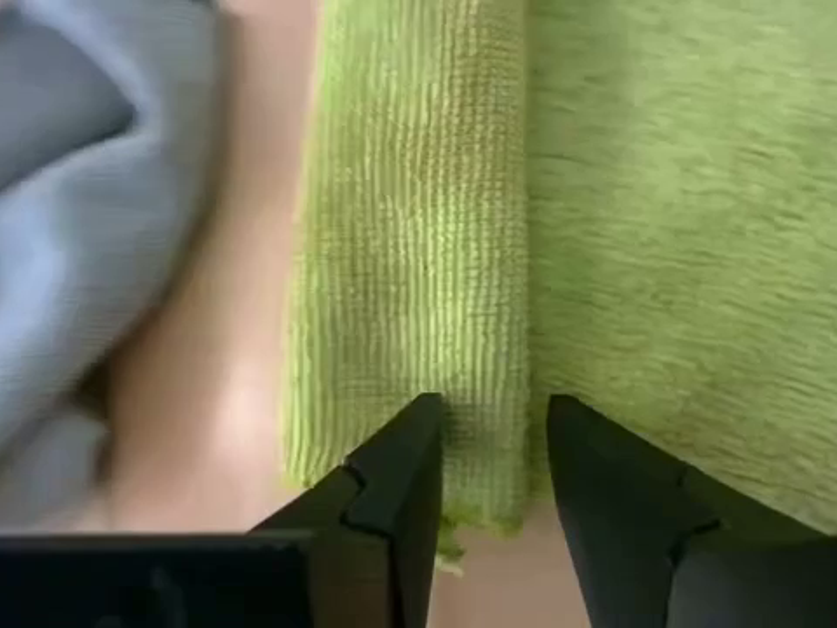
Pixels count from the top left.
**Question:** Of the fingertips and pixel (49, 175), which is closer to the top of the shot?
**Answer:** Pixel (49, 175)

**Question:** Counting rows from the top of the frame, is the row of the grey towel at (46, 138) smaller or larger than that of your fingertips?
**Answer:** Smaller

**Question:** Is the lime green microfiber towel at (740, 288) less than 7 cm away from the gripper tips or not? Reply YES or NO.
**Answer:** YES

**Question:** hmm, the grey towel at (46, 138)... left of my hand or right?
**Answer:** Left

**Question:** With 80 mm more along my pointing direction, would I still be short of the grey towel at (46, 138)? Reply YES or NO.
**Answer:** NO

